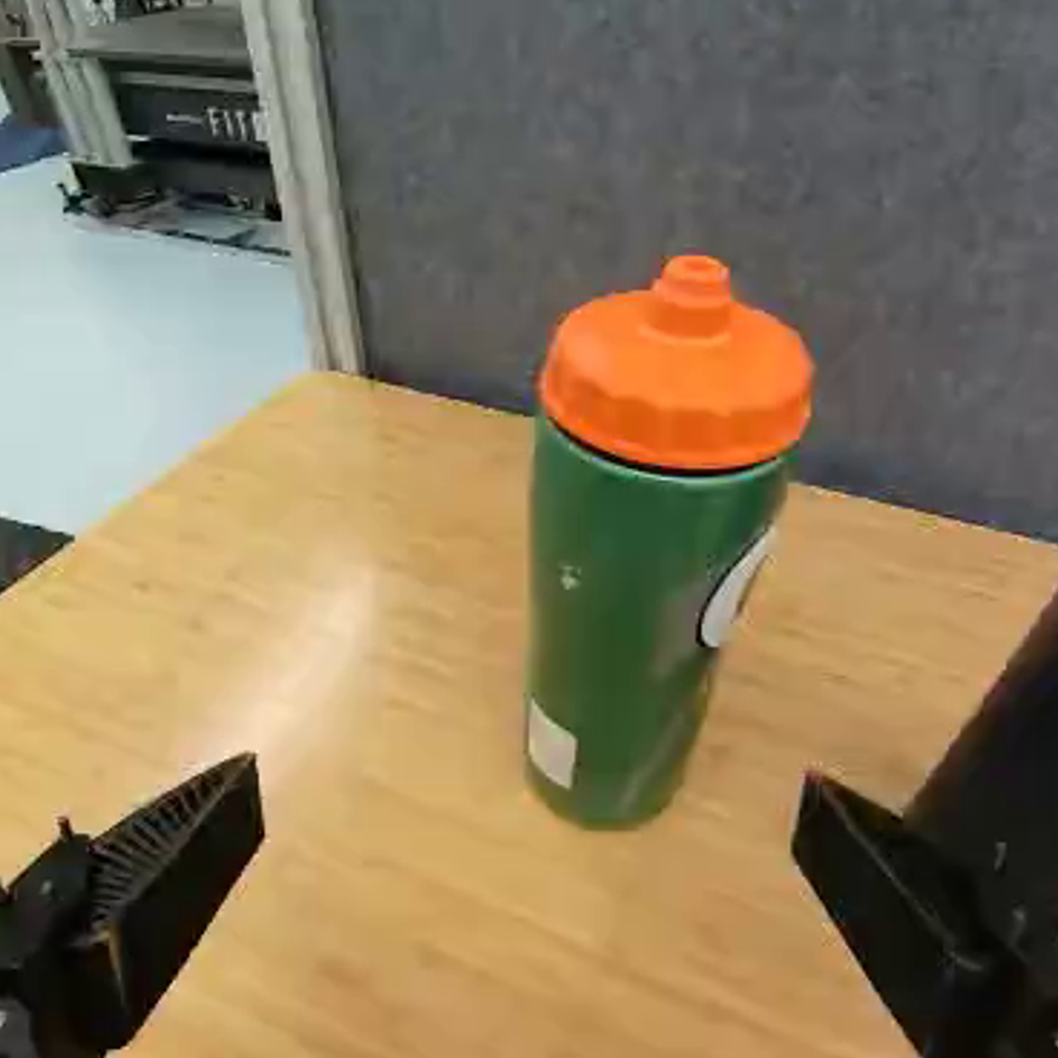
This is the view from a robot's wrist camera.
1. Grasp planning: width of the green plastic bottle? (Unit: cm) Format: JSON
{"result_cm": 6.7}
